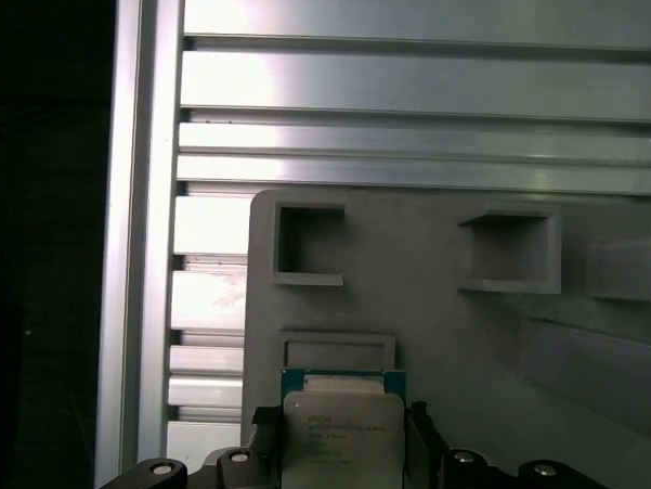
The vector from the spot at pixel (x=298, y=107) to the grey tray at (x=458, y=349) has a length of 15 cm.
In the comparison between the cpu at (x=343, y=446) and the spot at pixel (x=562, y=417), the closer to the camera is the cpu at (x=343, y=446).
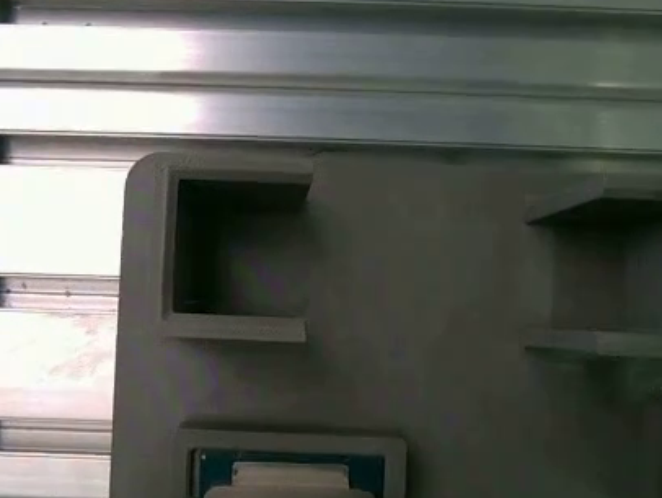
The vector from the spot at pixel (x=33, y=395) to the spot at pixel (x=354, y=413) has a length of 9 cm.
